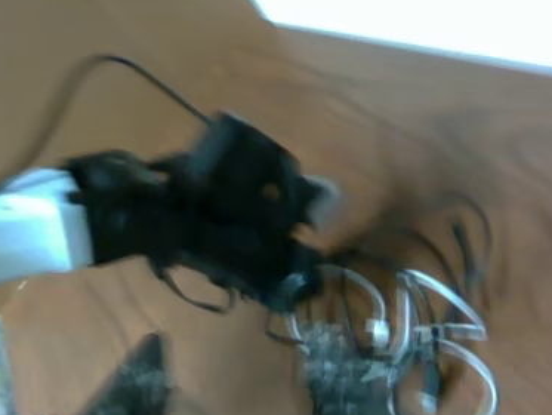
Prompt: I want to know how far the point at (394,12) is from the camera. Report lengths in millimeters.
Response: 677 mm

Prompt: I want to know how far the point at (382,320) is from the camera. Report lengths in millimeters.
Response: 492 mm

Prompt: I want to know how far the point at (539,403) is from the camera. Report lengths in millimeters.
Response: 390 mm

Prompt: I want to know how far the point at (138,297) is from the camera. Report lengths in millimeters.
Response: 711 mm

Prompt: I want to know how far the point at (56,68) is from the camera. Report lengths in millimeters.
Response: 800 mm

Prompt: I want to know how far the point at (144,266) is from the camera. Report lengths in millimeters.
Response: 748 mm

